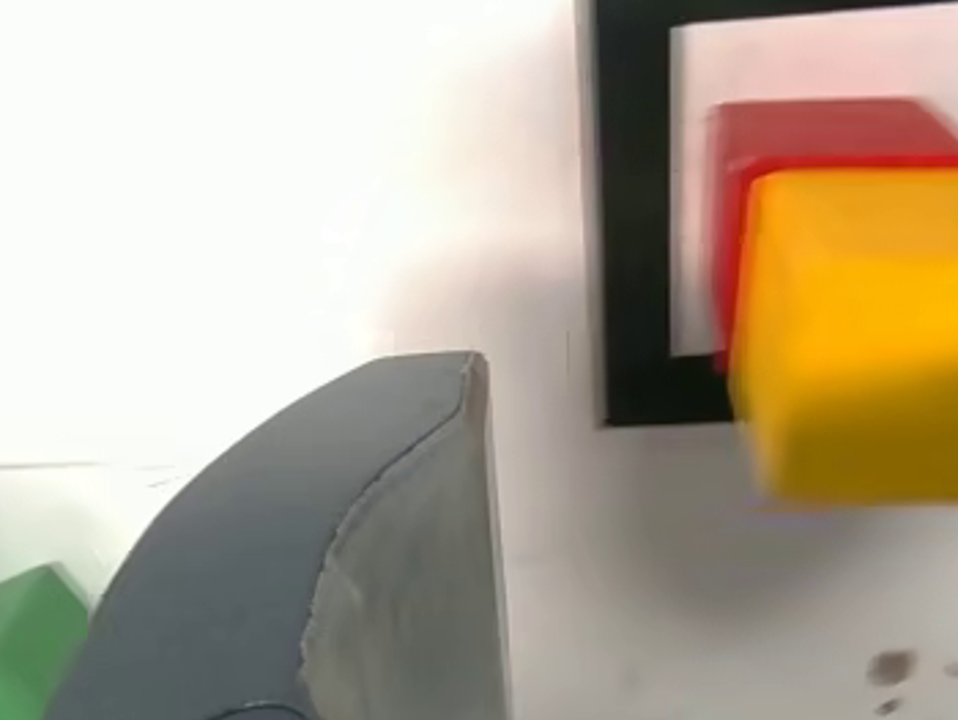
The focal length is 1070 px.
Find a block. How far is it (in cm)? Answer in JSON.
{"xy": [915, 299], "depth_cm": 14.4}
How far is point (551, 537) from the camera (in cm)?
27.0
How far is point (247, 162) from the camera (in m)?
0.22
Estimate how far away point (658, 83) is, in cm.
21.1
